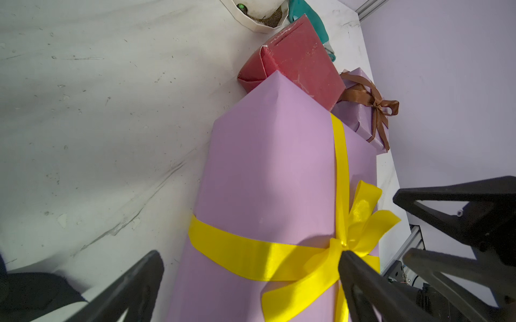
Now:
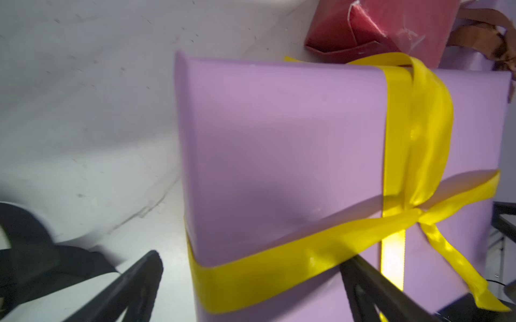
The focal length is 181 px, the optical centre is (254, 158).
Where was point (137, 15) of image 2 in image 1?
[126, 60]
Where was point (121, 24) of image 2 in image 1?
[112, 65]
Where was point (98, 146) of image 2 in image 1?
[76, 162]
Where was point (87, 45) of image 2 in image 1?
[78, 78]
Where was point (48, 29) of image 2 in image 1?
[43, 62]
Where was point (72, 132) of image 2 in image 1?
[51, 149]
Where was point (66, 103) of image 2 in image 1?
[49, 123]
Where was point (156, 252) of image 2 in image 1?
on the gripper
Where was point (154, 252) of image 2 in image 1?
on the gripper
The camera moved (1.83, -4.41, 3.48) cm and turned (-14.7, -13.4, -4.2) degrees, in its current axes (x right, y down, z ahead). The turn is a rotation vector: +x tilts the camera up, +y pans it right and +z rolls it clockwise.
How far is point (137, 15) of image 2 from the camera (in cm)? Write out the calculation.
In image 1: (126, 60)
Lens distortion: small, but non-square pixels can throw off triangulation
Depth by eye ~ 16.3 cm
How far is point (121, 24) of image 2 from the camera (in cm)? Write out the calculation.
In image 1: (112, 65)
Lens distortion: small, but non-square pixels can throw off triangulation
Depth by eye ~ 16.0 cm
